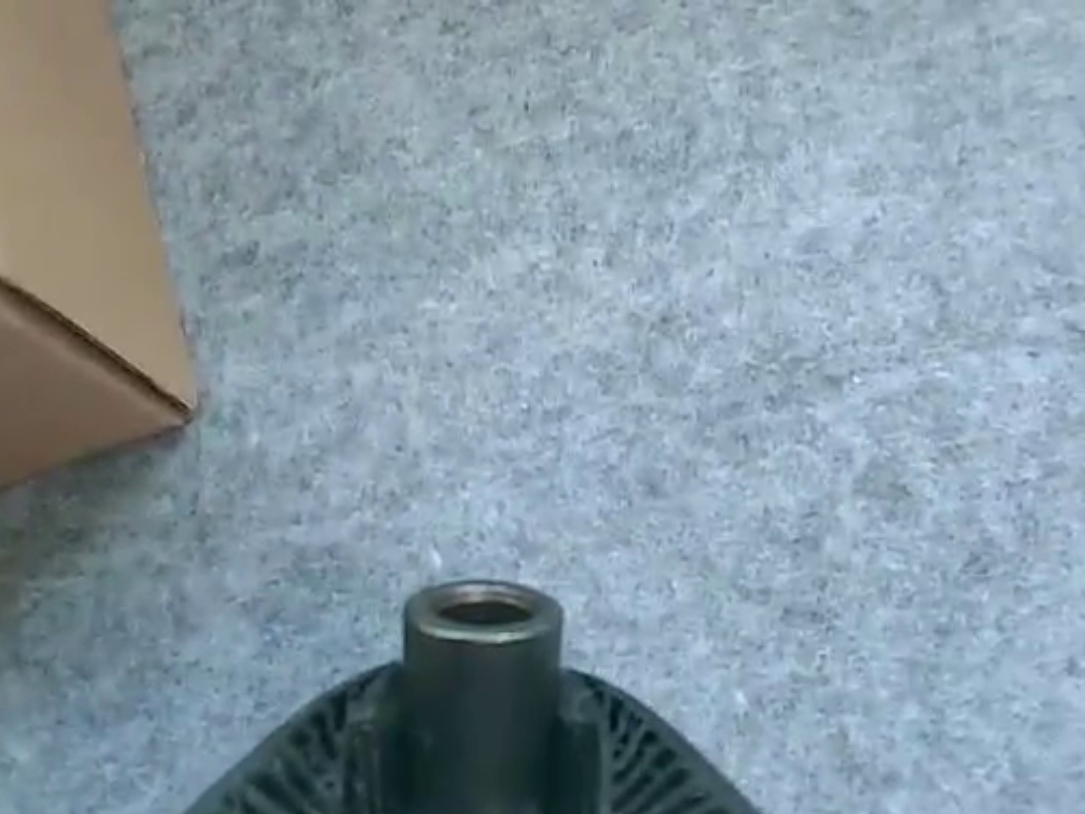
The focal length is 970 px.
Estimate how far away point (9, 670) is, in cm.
20.5
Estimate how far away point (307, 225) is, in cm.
20.8
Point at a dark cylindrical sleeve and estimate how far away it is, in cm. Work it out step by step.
Location: (479, 745)
Edges: (398, 739), (555, 750)
Size in pixels = √((555 − 398)² + (750 − 739)²) = 157 px
Physical size ≈ 1.9 cm
Depth = focal length × physical size ÷ size in pixels = 970 × 1.9 ÷ 157 = 11.7 cm
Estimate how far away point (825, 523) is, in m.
0.181
